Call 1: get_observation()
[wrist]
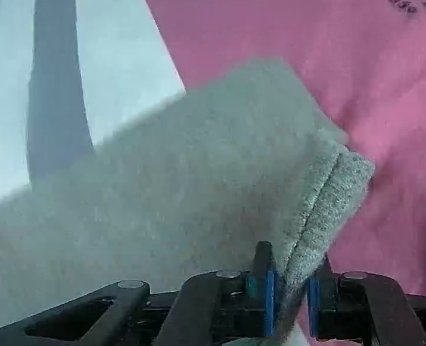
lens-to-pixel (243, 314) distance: 9 centimetres.
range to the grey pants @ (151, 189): 22 centimetres.
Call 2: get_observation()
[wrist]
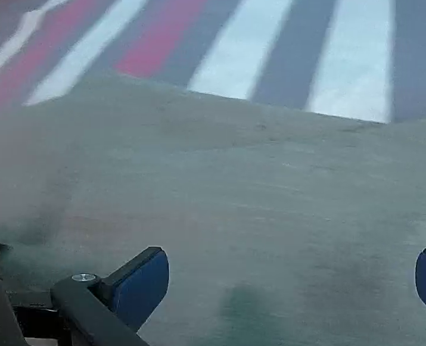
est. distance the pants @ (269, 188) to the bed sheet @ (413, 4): 24 centimetres.
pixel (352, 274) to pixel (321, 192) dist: 5 centimetres.
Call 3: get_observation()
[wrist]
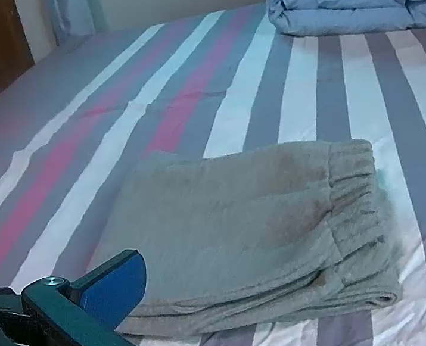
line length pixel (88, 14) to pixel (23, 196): 135 centimetres.
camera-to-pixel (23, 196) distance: 65 centimetres.
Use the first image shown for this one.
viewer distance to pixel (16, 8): 42 centimetres.
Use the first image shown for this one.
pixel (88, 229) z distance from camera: 22 centimetres.
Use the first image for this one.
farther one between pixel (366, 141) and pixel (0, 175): Pixel (0, 175).
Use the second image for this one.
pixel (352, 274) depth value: 19 centimetres.
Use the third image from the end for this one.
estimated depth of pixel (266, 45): 24 centimetres.
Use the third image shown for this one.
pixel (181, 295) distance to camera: 38 centimetres.
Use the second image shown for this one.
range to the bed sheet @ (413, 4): 34 centimetres.
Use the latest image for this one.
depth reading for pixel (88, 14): 177 centimetres.
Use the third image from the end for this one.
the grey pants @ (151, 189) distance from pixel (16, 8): 33 centimetres.
